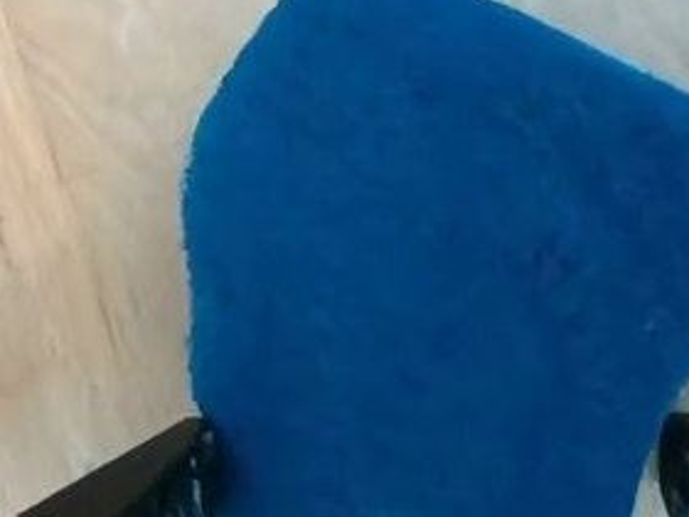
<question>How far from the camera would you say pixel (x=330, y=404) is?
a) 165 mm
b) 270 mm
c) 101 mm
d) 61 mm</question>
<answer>c</answer>
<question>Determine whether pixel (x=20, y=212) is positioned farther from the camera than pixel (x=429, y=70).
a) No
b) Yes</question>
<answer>b</answer>
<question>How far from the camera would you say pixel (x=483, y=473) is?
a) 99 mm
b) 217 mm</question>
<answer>a</answer>
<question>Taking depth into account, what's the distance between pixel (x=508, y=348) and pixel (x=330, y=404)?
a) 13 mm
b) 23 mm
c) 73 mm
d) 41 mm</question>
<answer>b</answer>
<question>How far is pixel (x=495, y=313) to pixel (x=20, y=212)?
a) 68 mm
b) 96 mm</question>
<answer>a</answer>
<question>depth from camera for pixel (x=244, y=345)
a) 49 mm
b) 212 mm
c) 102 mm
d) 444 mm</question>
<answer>c</answer>
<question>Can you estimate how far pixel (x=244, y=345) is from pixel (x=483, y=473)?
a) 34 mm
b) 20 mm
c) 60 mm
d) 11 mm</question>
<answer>a</answer>
